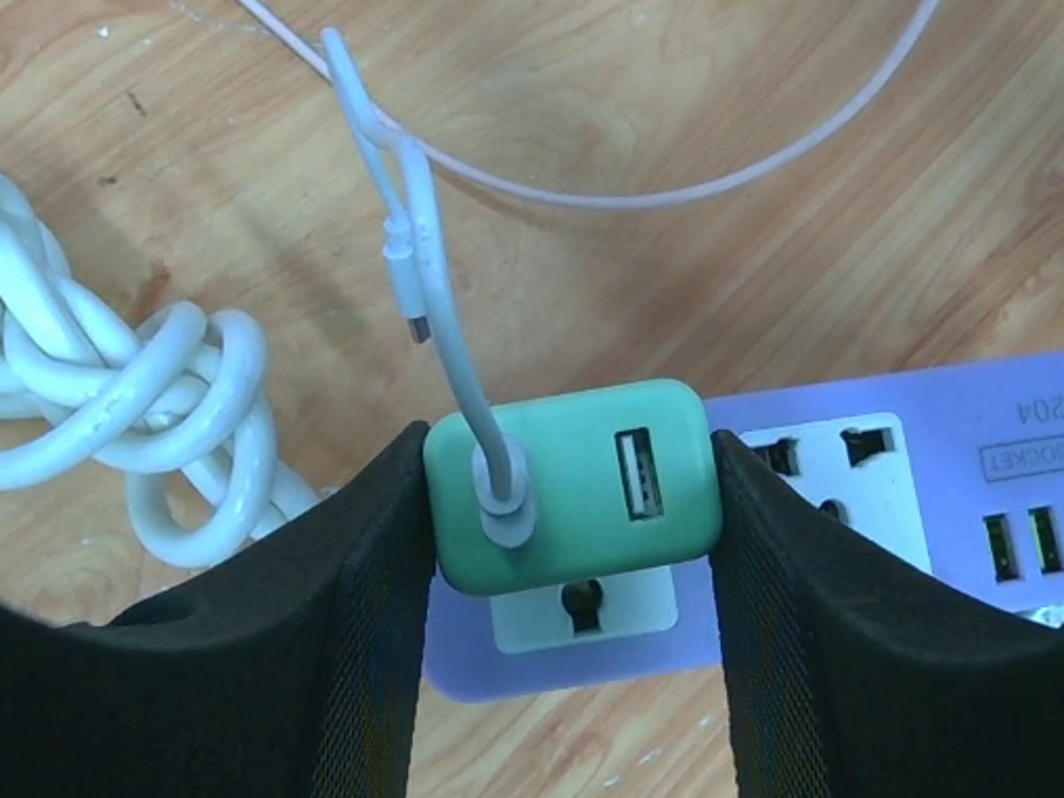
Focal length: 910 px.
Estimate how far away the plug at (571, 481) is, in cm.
12.4
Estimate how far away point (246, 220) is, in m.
0.206
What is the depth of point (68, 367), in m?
0.155
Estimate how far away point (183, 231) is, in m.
0.202
